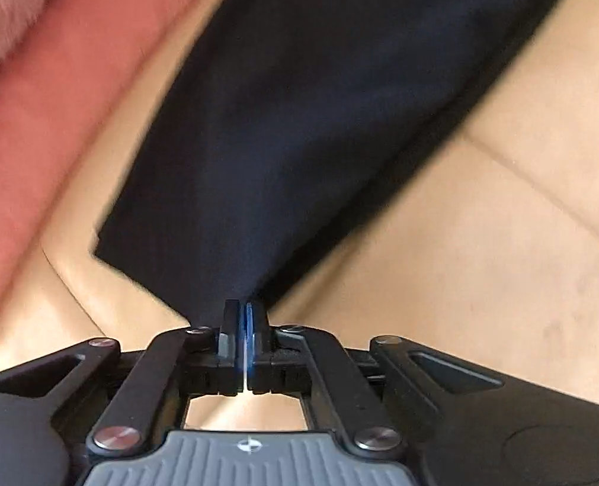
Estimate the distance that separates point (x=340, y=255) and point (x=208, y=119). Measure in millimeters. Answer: About 88 mm
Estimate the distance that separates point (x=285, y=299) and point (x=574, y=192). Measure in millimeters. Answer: About 140 mm
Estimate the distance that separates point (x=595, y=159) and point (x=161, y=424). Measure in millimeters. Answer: About 206 mm
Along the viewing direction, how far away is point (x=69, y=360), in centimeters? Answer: About 8.1 cm
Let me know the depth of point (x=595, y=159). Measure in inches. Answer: About 6.8 in
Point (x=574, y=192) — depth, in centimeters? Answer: About 17.2 cm
